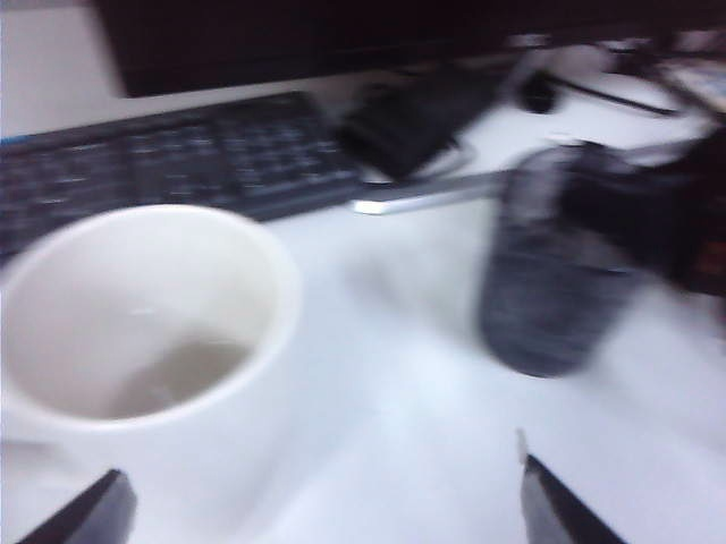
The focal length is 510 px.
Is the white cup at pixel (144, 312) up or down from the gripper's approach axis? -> down
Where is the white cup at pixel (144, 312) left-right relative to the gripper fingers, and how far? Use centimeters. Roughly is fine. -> 8 cm to the left
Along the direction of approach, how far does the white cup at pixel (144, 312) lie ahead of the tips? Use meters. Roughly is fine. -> about 0.10 m
